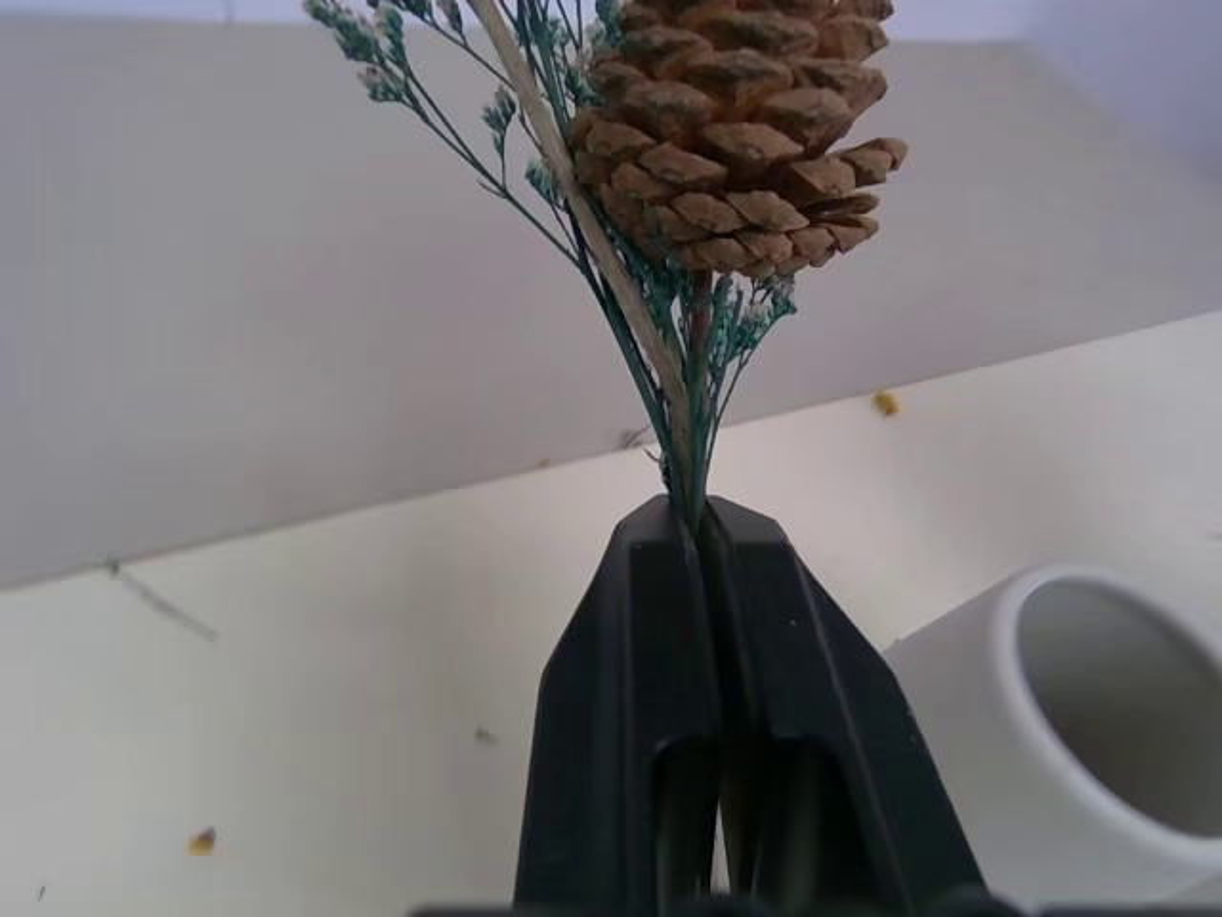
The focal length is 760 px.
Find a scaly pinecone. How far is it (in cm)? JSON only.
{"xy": [737, 134], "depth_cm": 8.5}
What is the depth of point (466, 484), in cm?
29.6
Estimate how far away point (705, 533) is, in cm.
8.9
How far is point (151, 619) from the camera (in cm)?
23.8
